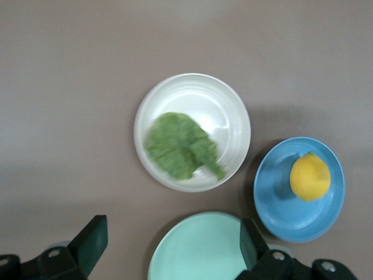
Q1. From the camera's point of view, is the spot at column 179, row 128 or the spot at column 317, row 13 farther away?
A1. spot at column 317, row 13

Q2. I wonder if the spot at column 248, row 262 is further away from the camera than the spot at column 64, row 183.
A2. no

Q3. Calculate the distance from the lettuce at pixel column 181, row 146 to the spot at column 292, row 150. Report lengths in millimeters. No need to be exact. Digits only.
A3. 217

